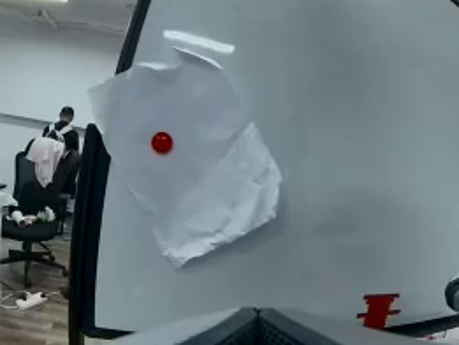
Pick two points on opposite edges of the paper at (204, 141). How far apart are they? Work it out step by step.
Real size ≈ 20.9 cm
Endpoints: (126, 185), (248, 118)
Size in pixels = sqrt((248 - 126)^2 + (185 - 118)^2) = 139 px
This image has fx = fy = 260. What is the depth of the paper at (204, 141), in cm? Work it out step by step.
Distance from the camera = focal length * real size / size in pixels = 260 * 20.9 / 139 = 39.1 cm
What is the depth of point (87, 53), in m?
3.48
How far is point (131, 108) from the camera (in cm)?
36.5
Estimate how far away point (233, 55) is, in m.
0.41
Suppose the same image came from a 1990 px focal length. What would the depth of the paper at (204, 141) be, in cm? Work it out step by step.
Distance from the camera = focal length * real size / size in pixels = 1990 * 20.9 / 139 = 299.2 cm
